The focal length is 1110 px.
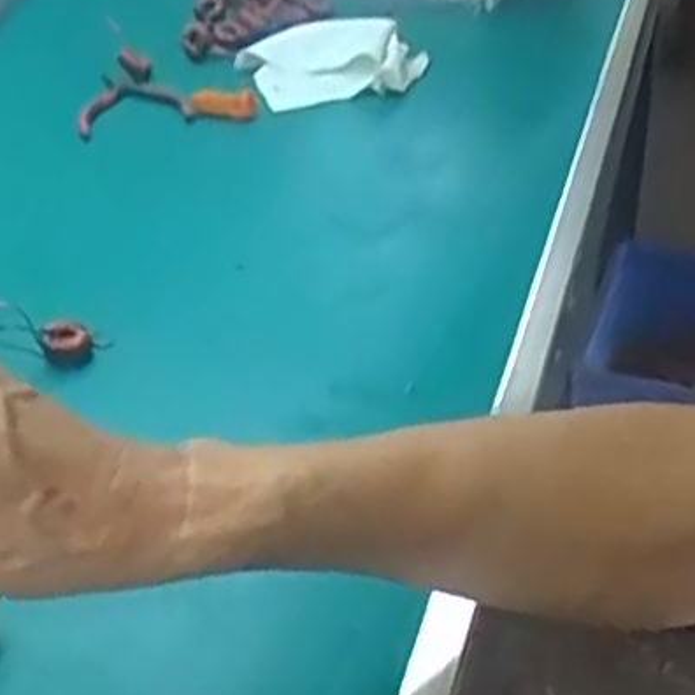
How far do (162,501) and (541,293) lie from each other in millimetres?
275

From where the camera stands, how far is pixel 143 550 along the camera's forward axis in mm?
349

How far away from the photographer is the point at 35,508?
33.5 centimetres

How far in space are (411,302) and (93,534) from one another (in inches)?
12.70

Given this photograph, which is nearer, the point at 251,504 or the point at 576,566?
the point at 251,504

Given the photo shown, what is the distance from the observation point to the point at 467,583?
0.403m

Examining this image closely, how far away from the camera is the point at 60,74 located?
839 millimetres

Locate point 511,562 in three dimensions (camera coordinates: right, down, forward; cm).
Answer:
(5.7, 7.5, 39.4)

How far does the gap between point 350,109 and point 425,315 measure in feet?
0.733

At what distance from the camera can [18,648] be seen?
0.451 m

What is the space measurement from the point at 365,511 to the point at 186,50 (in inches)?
24.05

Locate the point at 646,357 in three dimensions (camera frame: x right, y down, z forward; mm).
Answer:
(350, 11, 1319)

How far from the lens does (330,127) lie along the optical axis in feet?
2.607

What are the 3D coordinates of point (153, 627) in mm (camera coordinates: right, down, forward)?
(-80, 115, 461)

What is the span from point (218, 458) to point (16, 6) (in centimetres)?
74.1

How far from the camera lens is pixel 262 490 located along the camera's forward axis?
0.355 m

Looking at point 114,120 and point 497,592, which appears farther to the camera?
point 114,120

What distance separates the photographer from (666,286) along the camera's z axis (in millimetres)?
1369

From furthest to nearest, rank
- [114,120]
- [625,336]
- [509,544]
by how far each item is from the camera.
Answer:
[625,336]
[114,120]
[509,544]

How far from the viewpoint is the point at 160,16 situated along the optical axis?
93.5 cm

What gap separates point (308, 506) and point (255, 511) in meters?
0.017

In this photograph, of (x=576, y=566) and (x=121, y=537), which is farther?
(x=576, y=566)

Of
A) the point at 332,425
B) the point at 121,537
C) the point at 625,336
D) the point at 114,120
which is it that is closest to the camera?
the point at 121,537
